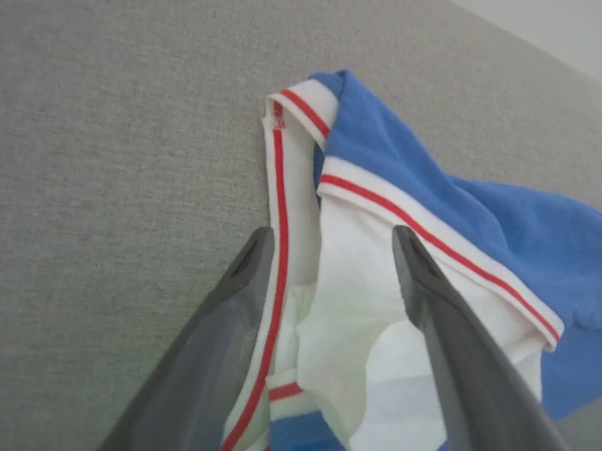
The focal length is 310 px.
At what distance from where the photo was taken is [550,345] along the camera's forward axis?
0.507 feet

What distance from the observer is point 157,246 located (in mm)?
137

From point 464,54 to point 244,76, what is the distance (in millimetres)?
224

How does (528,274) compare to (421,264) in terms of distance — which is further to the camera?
(528,274)

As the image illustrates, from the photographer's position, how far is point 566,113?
30.5cm

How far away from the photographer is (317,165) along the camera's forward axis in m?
0.155

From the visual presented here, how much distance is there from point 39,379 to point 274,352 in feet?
0.282

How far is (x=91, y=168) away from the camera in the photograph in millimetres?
138

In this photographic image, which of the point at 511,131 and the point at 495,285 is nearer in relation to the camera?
the point at 495,285

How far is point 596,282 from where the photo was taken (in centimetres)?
20.9

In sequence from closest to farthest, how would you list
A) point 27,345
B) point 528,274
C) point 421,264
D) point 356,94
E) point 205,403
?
point 205,403 → point 421,264 → point 27,345 → point 356,94 → point 528,274

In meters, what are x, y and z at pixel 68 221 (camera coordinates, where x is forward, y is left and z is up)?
(0.130, 0.096, 0.002)

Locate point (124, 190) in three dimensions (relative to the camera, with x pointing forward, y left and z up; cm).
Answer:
(13.9, 7.8, 1.6)

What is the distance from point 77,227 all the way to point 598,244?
333 mm

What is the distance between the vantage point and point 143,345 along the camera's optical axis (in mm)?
127

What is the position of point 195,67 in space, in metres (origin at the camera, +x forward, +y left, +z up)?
(0.168, 0.058, 0.087)

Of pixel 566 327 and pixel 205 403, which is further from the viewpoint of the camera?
pixel 566 327

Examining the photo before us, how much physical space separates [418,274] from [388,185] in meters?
0.068

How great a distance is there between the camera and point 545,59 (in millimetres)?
356

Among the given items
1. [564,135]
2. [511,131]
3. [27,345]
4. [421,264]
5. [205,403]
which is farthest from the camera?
[564,135]

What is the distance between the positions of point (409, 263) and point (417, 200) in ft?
0.232

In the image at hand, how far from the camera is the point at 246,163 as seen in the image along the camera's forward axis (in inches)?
6.27

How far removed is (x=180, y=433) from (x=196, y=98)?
6.05 inches
